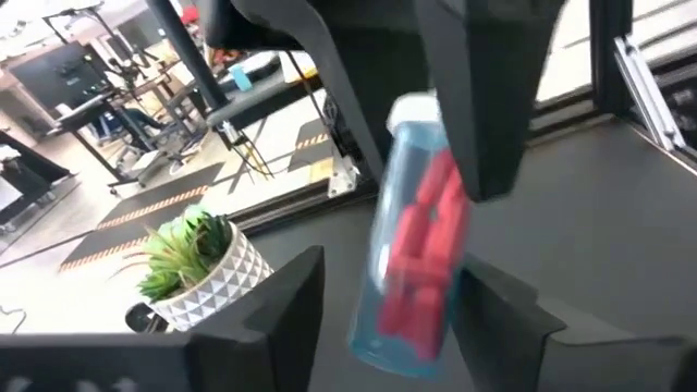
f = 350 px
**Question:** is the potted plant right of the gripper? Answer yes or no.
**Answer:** no

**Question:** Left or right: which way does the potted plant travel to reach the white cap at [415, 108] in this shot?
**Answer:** right

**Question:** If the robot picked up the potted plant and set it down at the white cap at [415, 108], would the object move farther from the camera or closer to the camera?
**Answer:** closer

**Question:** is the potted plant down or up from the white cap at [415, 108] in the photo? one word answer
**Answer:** down

